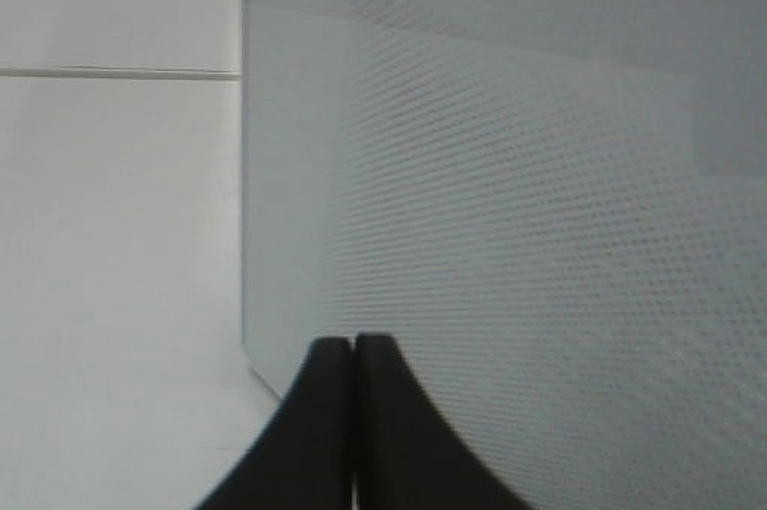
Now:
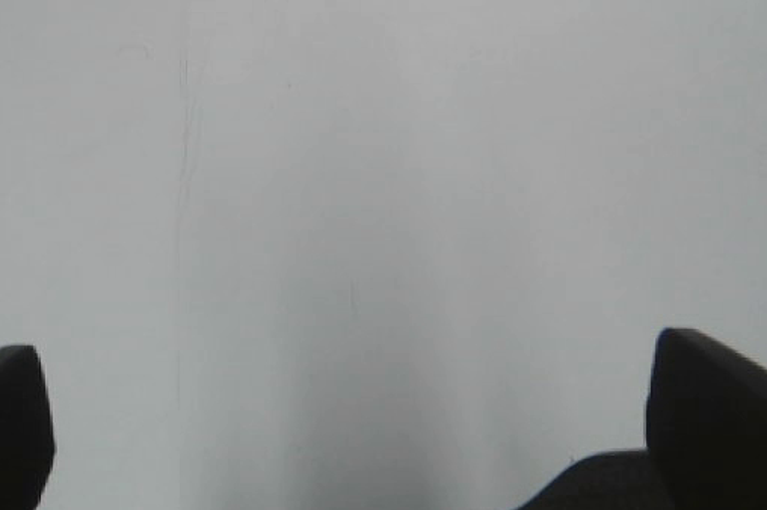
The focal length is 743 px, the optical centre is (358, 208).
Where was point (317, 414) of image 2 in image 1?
out of view
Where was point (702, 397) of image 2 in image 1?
on the gripper
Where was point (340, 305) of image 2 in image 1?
out of view
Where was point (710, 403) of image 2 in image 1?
on the gripper
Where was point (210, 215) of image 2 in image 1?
out of view
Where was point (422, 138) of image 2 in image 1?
out of view
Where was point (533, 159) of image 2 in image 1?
out of view
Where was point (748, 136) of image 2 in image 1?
out of view
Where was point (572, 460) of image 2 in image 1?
out of view
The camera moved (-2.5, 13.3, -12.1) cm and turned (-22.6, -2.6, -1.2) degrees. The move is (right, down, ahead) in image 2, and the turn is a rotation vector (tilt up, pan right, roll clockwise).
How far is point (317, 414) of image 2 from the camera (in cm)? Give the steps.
In image 1: out of view, so can't triangulate
Depth by eye ≈ 33.5 cm
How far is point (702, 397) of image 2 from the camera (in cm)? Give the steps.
In image 1: it moves with the camera, so can't triangulate
Depth by eye ≈ 10.6 cm
